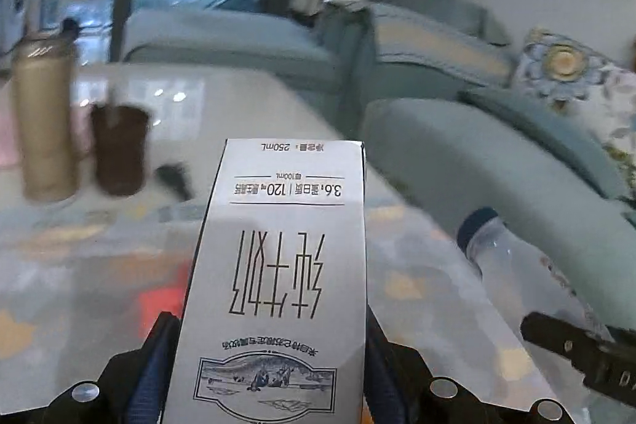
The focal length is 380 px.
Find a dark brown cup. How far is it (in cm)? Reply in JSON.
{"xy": [119, 149], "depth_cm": 38.0}
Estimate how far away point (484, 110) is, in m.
1.03
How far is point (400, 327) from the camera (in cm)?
33.0
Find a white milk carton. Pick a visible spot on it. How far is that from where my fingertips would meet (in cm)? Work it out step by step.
Where the fingertips would meet: pixel (265, 322), depth ~ 13.1 cm
White milk carton: pixel (279, 309), depth ~ 10.7 cm
Ahead = object depth - fingertip depth = 10.7 - 13.1 = -2.4 cm
Right of the fingertips ~ 0.4 cm
Down from the fingertips ~ -1.0 cm
Straight-line distance = sqrt(ahead**2 + right**2 + down**2) = sqrt((-2.4)**2 + 0.4**2 + (-1.0)**2) = 2.6 cm
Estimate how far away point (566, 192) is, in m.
0.66
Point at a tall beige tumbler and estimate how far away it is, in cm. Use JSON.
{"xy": [42, 124], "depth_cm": 31.9}
